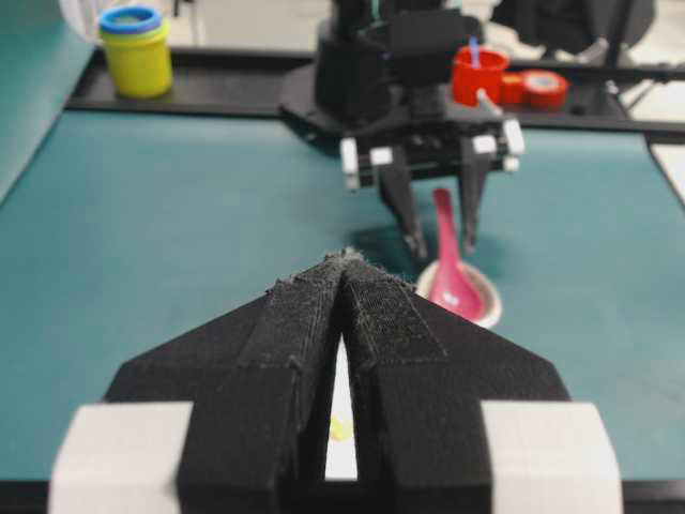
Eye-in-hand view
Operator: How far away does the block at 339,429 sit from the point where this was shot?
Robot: 11.8 inches
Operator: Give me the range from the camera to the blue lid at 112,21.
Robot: 23.0 inches
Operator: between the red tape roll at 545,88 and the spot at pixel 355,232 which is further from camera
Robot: the red tape roll at 545,88
